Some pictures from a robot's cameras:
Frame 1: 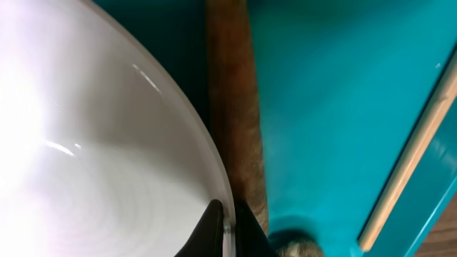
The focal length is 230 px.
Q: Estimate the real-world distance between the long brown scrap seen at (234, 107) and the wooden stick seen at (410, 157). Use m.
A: 0.094 m
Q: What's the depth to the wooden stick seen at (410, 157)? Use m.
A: 0.115 m
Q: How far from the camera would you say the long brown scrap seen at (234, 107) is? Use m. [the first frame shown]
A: 0.092 m
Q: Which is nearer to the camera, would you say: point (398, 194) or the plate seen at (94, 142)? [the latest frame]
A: The plate seen at (94, 142)
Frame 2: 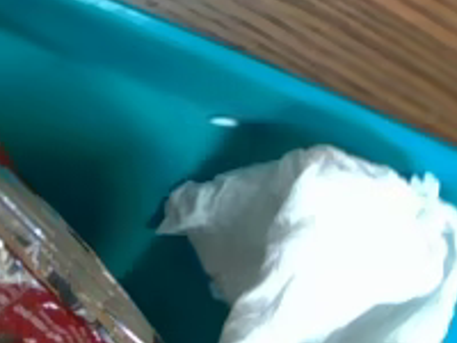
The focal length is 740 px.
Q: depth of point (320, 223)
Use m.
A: 0.152 m
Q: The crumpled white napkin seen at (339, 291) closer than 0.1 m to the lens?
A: No
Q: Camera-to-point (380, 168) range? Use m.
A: 0.162 m
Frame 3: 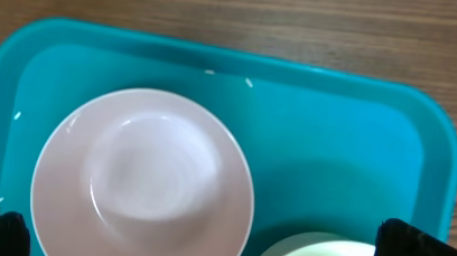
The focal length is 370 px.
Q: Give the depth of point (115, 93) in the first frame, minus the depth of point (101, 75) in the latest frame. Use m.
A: -0.149 m
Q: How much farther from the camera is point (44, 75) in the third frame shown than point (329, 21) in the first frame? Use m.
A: 0.149 m
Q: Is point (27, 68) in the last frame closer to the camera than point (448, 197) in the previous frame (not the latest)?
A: No
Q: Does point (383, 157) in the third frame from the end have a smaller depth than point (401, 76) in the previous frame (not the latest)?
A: Yes
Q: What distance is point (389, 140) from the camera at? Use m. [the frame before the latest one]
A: 0.174 m
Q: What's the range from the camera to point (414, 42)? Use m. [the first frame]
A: 0.091 m
